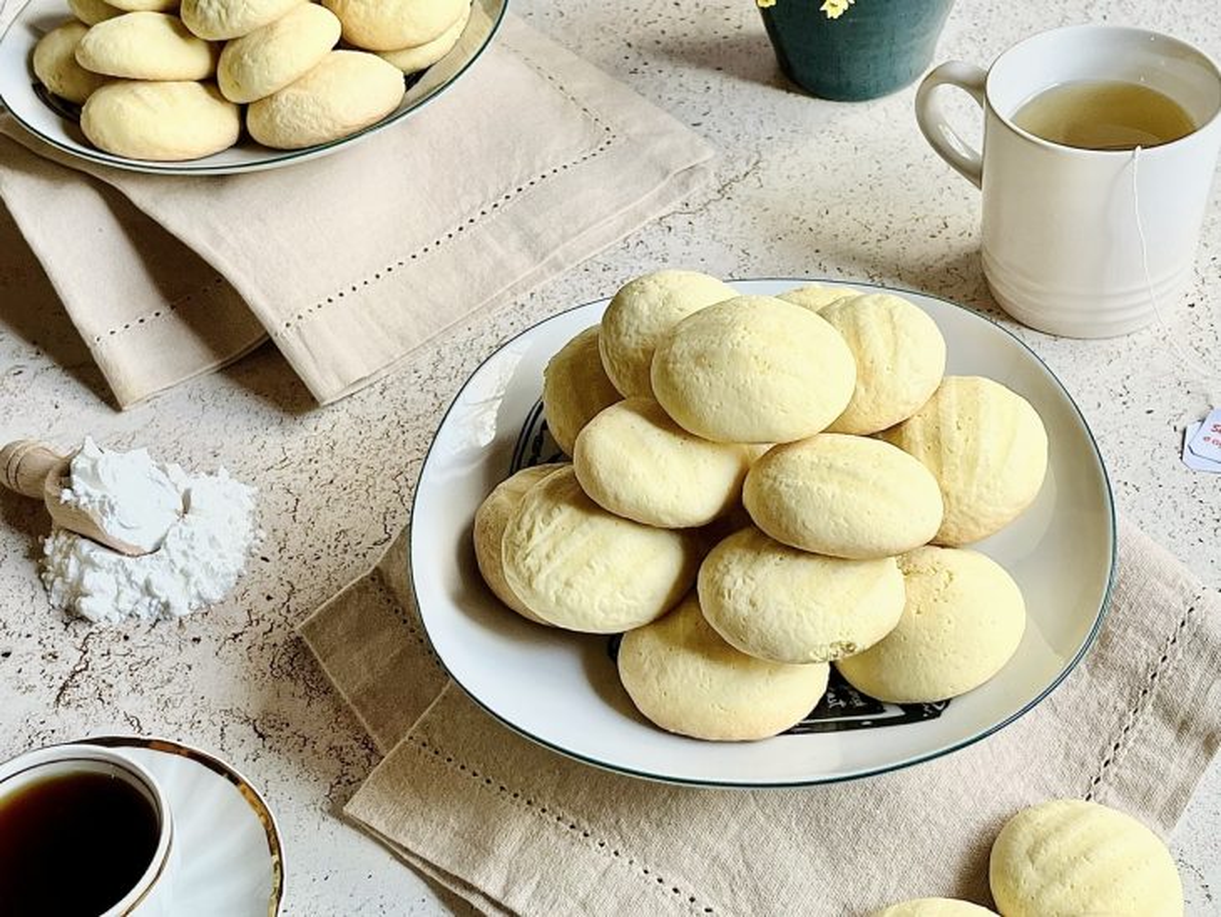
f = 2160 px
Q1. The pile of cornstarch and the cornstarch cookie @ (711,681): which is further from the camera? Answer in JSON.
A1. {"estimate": "pile of cornstarch"}

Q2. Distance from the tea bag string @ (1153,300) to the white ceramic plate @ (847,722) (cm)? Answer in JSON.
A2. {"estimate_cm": 26.2}

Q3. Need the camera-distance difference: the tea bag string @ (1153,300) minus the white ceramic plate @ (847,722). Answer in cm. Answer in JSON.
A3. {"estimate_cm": 17.1}

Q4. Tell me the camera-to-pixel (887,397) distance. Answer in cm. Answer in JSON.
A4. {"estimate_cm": 66.9}

